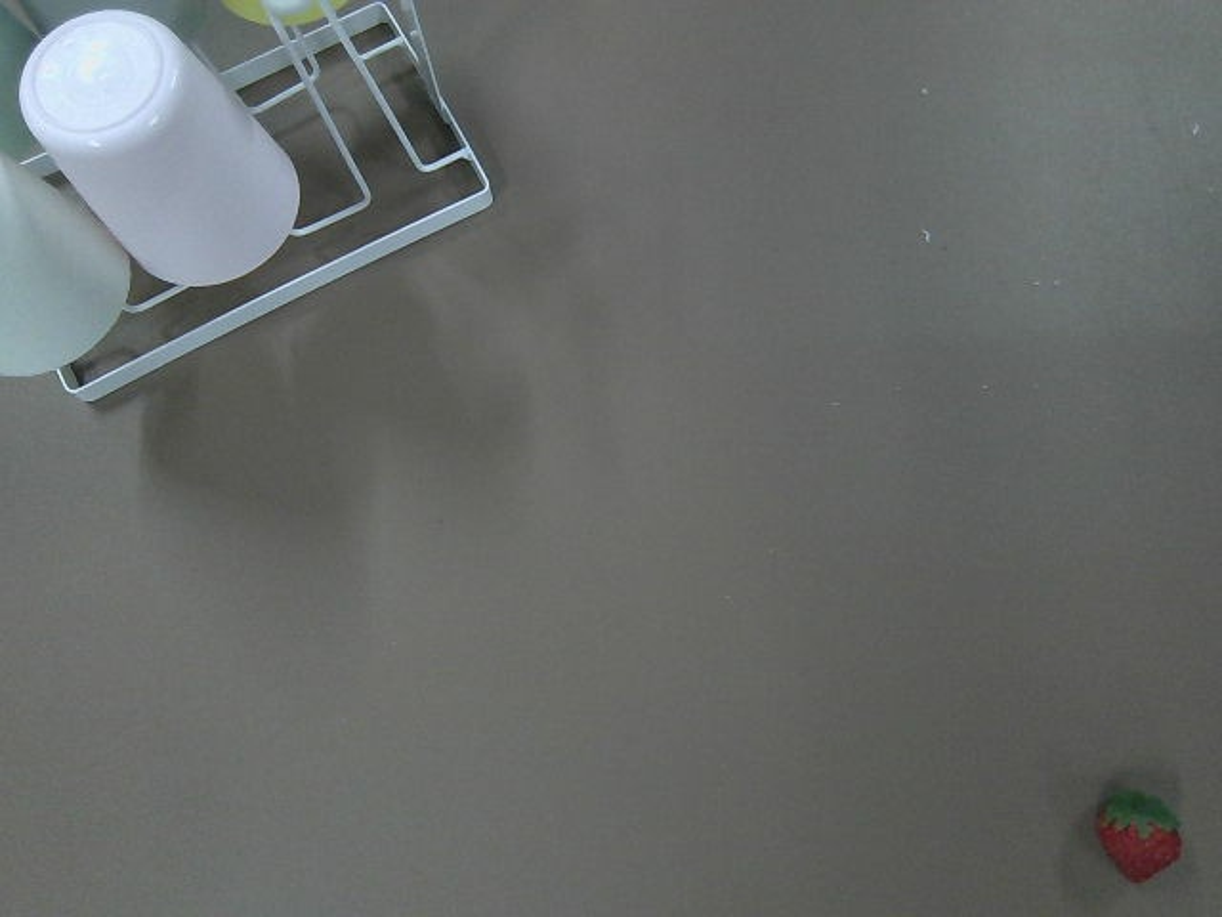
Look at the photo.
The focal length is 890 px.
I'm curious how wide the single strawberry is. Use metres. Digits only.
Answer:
0.033
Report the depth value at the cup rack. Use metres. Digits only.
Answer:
0.437
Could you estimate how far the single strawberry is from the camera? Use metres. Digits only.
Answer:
0.366
